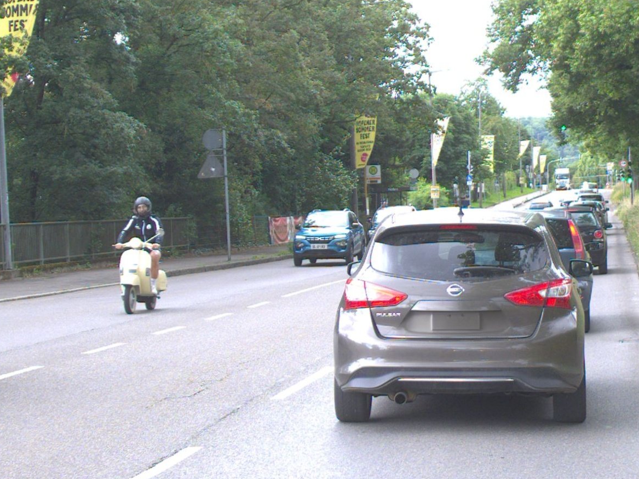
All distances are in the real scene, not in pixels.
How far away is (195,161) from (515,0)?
12402mm

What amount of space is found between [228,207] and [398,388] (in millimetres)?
49142

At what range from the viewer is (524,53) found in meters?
60.8

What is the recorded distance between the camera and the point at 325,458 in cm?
1151

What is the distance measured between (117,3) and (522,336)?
120 ft

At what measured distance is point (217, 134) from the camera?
52.5 meters

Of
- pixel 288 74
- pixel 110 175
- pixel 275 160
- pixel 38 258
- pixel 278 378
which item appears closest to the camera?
pixel 278 378

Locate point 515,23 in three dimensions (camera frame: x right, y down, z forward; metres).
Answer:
(6.57, -7.21, 62.74)

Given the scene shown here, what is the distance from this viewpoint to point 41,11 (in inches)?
1615

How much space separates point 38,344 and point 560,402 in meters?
8.98

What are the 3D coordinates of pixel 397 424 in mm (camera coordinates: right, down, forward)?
(554, 1312, 13399)

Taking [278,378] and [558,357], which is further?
[278,378]

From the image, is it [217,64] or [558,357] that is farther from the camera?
[217,64]

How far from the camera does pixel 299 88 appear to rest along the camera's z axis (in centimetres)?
6231

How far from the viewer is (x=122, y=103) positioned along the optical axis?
46.6 metres

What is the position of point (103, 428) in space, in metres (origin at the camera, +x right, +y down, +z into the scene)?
(-1.50, 1.30, 13.04)

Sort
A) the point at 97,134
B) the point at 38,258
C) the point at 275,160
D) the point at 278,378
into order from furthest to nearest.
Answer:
1. the point at 275,160
2. the point at 97,134
3. the point at 38,258
4. the point at 278,378

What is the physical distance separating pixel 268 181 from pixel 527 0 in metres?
13.9

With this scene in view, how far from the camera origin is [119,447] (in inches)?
472

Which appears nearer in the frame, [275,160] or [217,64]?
[217,64]

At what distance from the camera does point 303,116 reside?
64118 mm

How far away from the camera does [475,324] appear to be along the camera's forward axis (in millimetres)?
12417

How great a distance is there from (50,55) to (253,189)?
18.5m
